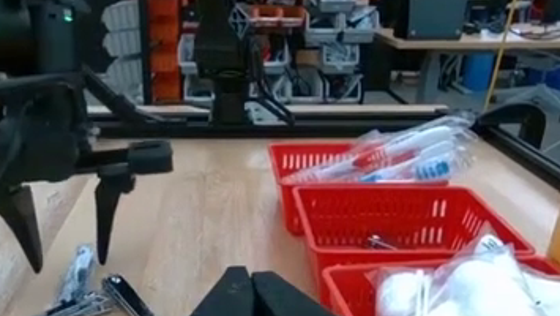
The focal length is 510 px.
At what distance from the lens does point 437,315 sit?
28.7 centimetres

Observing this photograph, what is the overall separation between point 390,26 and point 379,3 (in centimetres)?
10.9

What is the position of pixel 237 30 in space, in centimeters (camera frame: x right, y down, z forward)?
(-6.1, -17.1, 70.5)

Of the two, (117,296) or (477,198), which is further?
(477,198)

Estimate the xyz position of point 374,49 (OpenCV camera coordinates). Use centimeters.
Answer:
(45.9, -53.8, 272.4)

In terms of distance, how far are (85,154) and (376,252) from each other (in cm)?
22.6

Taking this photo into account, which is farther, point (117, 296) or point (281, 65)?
point (281, 65)

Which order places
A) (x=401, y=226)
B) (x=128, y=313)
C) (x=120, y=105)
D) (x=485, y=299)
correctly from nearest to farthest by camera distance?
1. (x=485, y=299)
2. (x=128, y=313)
3. (x=401, y=226)
4. (x=120, y=105)

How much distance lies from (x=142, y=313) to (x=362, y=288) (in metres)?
0.154

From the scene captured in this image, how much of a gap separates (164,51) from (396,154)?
7.400ft

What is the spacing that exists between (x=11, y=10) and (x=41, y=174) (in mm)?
105

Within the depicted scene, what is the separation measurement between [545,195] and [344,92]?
5.913 feet

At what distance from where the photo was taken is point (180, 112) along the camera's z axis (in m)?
0.790

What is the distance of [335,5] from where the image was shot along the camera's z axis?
7.315ft

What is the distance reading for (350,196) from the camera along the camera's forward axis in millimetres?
472

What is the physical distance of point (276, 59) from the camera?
2384 millimetres

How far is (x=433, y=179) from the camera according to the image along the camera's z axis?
1.588 ft

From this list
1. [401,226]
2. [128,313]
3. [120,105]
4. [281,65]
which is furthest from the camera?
[281,65]

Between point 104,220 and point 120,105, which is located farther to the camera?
point 120,105

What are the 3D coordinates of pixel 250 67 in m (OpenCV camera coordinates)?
(-0.046, -0.128, 0.743)

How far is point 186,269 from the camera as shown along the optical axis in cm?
42.1

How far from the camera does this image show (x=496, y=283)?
0.965ft

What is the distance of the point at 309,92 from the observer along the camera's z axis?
241.3cm
